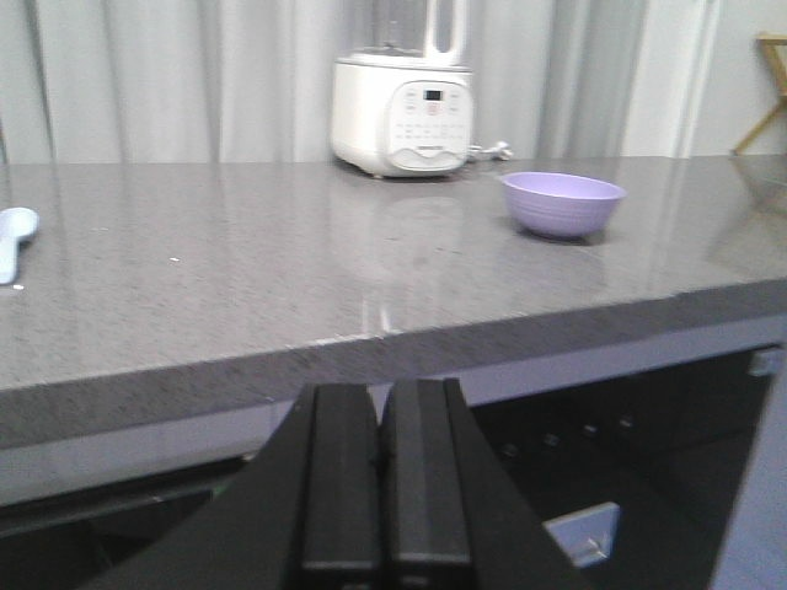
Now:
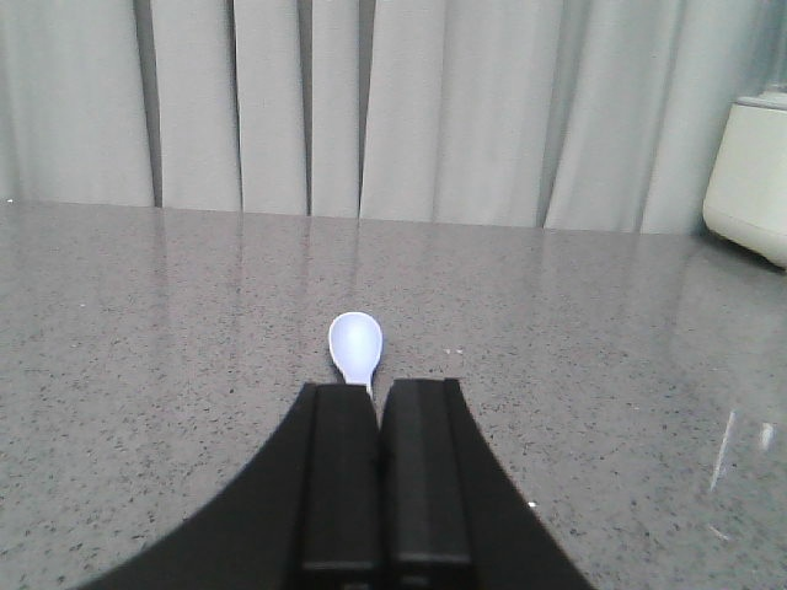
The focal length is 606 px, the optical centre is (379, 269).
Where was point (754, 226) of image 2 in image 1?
[351, 147]
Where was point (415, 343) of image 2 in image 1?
[72, 226]
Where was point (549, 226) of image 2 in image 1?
[222, 161]
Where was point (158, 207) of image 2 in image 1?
out of view
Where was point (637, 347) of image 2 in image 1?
[239, 217]
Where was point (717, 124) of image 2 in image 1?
[331, 79]
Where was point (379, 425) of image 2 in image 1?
on the gripper
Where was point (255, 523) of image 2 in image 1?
on the gripper
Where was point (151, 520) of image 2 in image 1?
out of view
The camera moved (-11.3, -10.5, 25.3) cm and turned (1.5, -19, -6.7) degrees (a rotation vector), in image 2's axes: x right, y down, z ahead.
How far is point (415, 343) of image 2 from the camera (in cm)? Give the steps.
Same point in image 1: (72, 226)
Lens distortion: small
With the camera's turn undone = (72, 226) rotated by (-1.5, 19, 6.7) degrees = (301, 225)
Parallax in y = 225 − 343 = -118 px
Pixels from centre = 225 − 269 = -44 px
Depth = (focal length × move down − pixels from centre × move ahead) / parallax = (606 × (-10.5) − (-44) × 25.3) / (-118) = (-6363 − (-1113.2)) / (-118) = -5249.8 / (-118) = 44.5 cm
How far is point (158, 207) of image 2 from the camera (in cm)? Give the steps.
Same point in image 1: out of view, so can't triangulate
Depth by eye ≈ 73.8 cm
